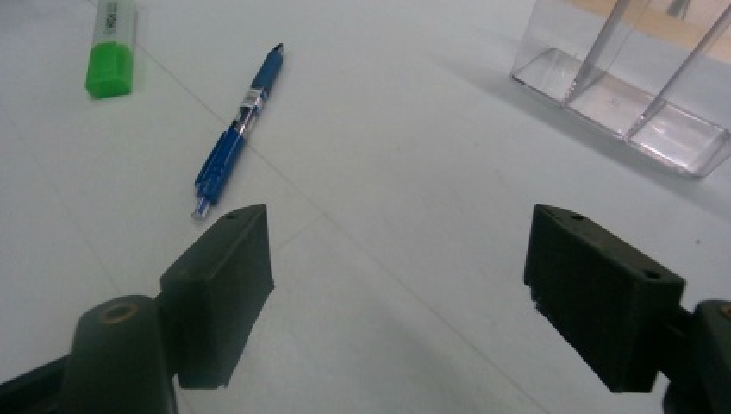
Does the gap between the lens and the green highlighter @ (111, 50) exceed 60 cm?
nope

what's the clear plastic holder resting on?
the clear plastic holder is on the white tabletop.

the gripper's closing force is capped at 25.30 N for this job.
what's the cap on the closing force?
the closing force is capped at 25.30 N.

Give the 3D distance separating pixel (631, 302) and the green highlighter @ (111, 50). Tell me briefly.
The distance of pixel (631, 302) from the green highlighter @ (111, 50) is about 30.4 cm.

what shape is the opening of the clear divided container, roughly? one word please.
rectangular

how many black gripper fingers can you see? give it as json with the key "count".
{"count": 2}

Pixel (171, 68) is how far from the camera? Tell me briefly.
From the viewpoint of this photo, pixel (171, 68) is 25.9 cm away.

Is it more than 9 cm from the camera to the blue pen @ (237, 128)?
yep

